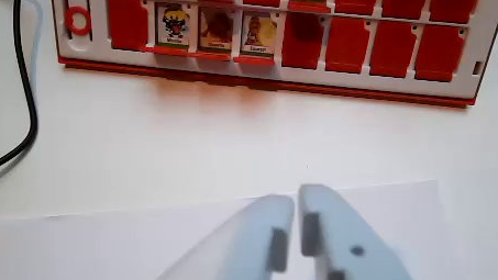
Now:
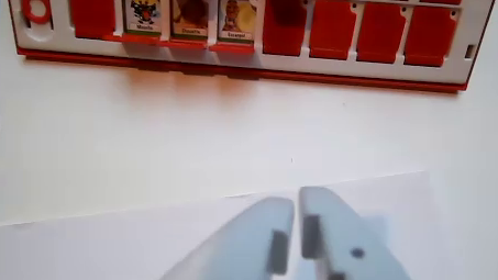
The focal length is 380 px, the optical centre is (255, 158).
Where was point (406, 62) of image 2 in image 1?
[416, 76]
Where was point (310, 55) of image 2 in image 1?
[326, 69]
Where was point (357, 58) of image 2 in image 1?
[371, 72]
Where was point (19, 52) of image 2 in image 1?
[60, 60]
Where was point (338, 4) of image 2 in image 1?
[352, 22]
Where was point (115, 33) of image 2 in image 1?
[148, 45]
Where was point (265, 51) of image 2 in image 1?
[284, 64]
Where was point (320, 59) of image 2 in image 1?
[335, 73]
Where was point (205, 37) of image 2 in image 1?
[228, 50]
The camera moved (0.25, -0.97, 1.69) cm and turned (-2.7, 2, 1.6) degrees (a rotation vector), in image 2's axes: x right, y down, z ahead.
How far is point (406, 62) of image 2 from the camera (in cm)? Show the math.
Match in image 1: (416, 76)
Lens distortion: small
With the camera's turn undone = (416, 76) rotated by (2.7, -2, -1.6) degrees = (400, 54)
Parallax in y = 54 - 62 = -8 px, too small to triangulate
Depth by eye ≈ 25.6 cm
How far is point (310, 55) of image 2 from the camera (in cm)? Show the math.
Match in image 1: (326, 69)
Lens distortion: small
With the camera's turn undone = (326, 69) rotated by (2.7, -2, -1.6) degrees = (310, 49)
Parallax in y = 49 - 55 = -6 px, too small to triangulate
Depth by eye ≈ 25.6 cm
